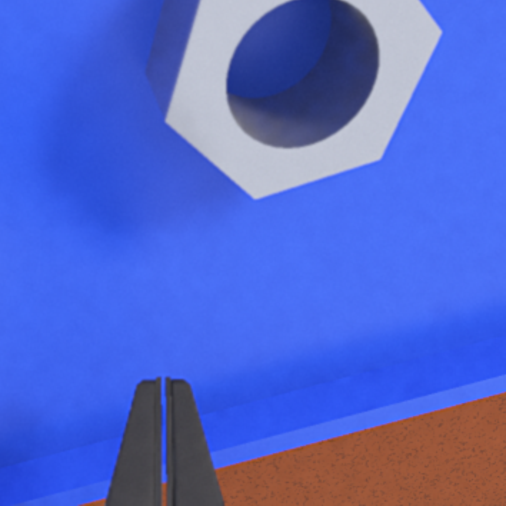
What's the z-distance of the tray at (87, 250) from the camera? Roughly 144 mm.
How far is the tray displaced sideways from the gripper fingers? 15 mm left, roughly.
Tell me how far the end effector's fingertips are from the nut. Estimated at 57 mm.
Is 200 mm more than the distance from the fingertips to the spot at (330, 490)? yes
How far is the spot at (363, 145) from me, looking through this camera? The depth is 116 mm.
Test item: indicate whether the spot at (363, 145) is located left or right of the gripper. Right!
